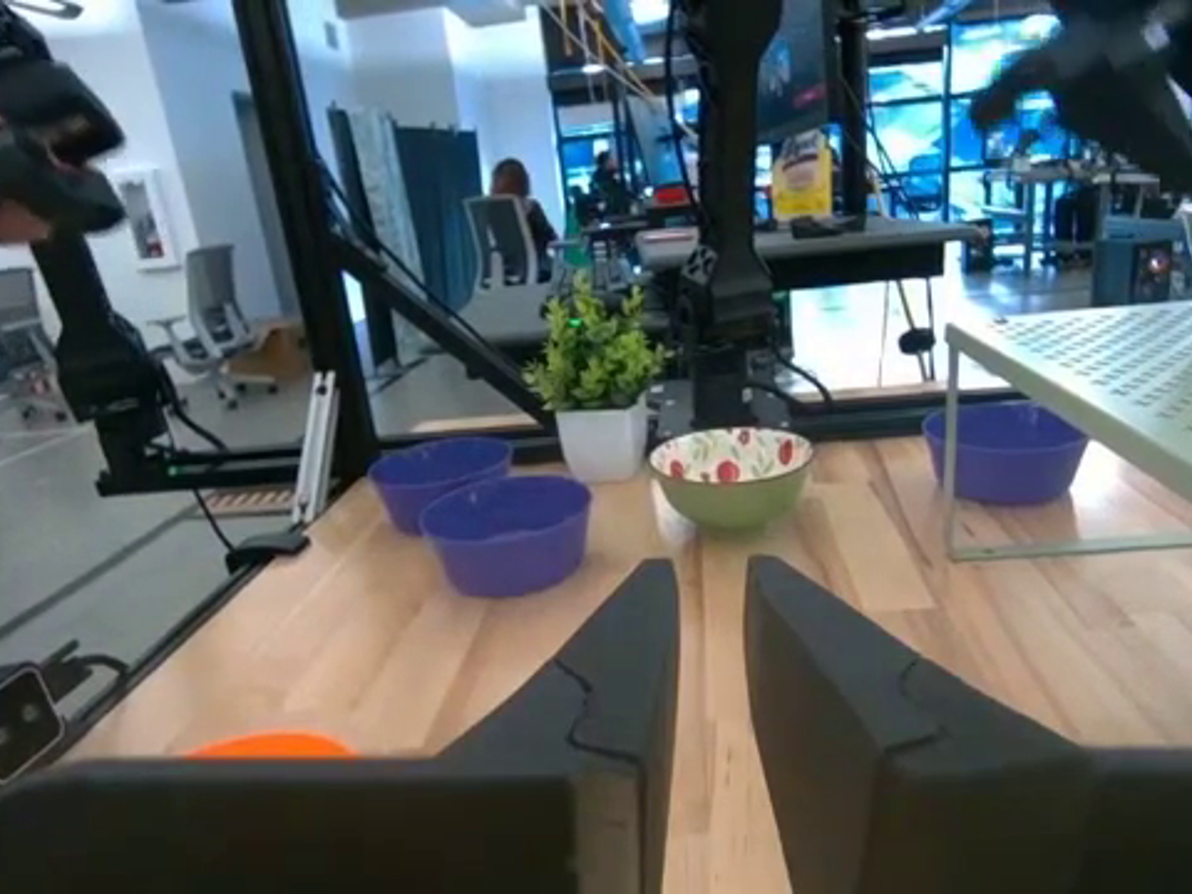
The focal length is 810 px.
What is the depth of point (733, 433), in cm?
64.8
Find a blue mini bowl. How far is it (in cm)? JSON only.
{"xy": [420, 473], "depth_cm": 68.7}
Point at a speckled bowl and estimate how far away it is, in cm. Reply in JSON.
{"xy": [733, 497], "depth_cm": 55.4}
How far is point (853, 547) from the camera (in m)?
0.547
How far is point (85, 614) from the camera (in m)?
2.359
